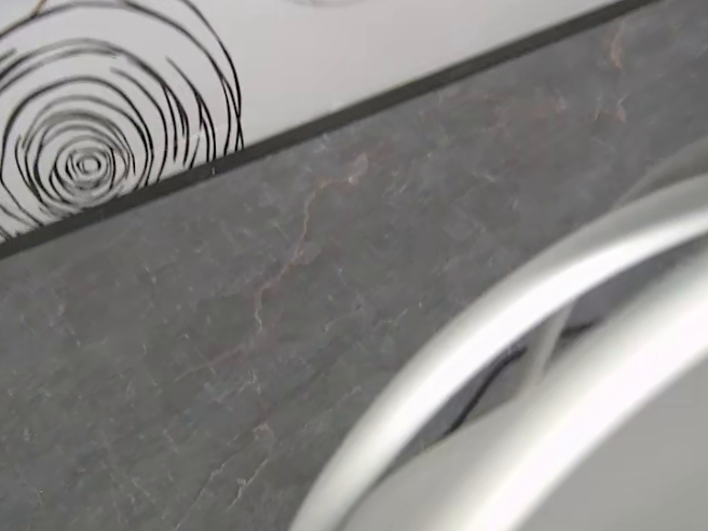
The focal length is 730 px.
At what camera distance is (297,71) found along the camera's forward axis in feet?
2.211

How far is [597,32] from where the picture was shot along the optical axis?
29.15 inches

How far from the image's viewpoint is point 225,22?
610 millimetres

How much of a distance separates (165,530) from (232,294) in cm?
18.0

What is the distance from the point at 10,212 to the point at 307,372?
316mm

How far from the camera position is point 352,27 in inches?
26.35

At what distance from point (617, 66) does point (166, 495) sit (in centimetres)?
54.2

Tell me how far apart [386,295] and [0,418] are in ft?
0.996

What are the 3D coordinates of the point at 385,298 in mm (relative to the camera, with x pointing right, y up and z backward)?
(20, -26, -563)

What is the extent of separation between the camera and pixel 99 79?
1.934 feet

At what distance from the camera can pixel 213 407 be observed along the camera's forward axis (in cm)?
50.9

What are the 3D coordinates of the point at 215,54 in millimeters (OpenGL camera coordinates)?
(-125, 169, -625)

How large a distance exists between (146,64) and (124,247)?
0.479ft

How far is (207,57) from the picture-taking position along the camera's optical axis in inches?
24.59

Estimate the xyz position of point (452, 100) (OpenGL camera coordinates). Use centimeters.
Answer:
(8.5, 14.0, -69.0)

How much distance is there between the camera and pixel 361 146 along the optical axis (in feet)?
2.161

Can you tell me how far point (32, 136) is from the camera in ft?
1.943
